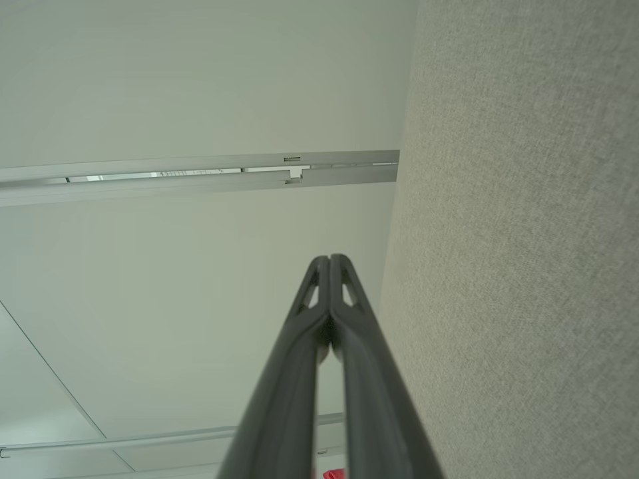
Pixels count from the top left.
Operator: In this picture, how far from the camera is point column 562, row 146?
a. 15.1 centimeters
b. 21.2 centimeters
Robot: a
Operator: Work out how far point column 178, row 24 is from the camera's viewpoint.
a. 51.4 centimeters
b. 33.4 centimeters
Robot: a
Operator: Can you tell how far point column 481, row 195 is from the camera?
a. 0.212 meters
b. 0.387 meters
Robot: a
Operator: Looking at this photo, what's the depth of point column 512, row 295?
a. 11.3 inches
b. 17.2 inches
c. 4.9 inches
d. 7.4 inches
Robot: d
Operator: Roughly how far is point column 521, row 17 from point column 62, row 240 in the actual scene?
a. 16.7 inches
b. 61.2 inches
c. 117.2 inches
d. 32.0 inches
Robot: d
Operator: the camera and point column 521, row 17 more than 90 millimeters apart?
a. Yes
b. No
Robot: a
